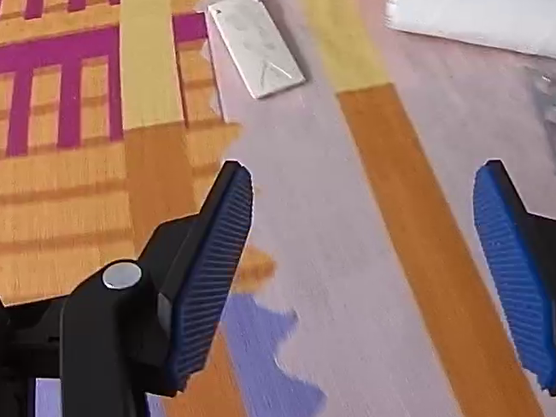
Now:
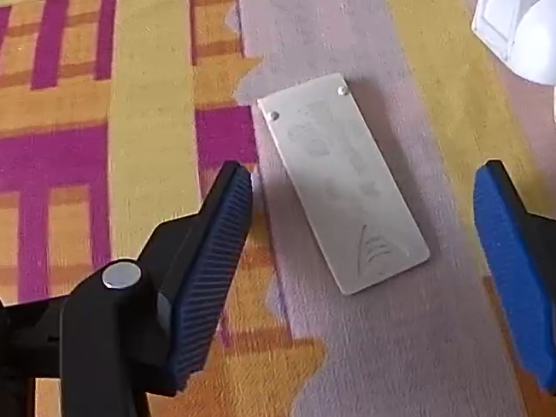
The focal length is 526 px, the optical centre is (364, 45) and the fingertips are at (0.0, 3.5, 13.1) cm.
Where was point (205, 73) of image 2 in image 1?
out of view
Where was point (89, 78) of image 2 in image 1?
[106, 4]
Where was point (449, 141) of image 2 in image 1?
[318, 25]
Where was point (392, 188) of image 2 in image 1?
[283, 46]
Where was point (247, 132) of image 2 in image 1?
[201, 24]
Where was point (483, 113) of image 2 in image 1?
[340, 12]
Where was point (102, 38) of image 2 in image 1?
out of view
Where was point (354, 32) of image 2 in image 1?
out of view
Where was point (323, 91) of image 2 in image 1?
[245, 1]
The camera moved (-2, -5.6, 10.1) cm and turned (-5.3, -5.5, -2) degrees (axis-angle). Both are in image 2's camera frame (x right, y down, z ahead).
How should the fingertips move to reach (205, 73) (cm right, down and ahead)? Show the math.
Match in image 1: out of view, so can't triangulate
Estimated depth ≈ 14.6 cm
Right of the camera ≈ -4.6 cm
Down from the camera ≈ 0.8 cm
From the fingertips = (right, down, depth) - fingertips = (-4.6, 0.8, 14.6) - (0.0, 3.5, 13.1) = (-4.6, -2.7, 1.5) cm
Between the fingers? no
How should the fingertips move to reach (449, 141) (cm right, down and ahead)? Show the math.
Match in image 1: (318, 25)
Lens distortion: small
Without the rotation = (318, 25) rotated by (5.3, 5.5, 2) degrees = (370, -25)
Shift in y = -25 - 141 = -166 px
Pixels from centre = -25 - 45 = -70 px
Depth = (focal length × move down - pixels from centre × move ahead) / shift = (526 × (-5.6) - (-70) × 10.1) / (-166) = (-2945.6 - (-707)) / (-166) = -2238.6 / (-166) = 13.5 cm
Right of the camera = (x - centre x) × depth / focal length = (449 - 364) × 13.5 / 526 = 2.2 cm
Down from the camera = (y - centre y) × depth / focal length = (141 - 45) × 13.5 / 526 = 2.5 cm
From the fingertips = (right, down, depth) - fingertips = (2.2, 2.5, 13.5) - (0.0, 3.5, 13.1) = (2.2, -1.0, 0.4) cm
Between the fingers? maybe
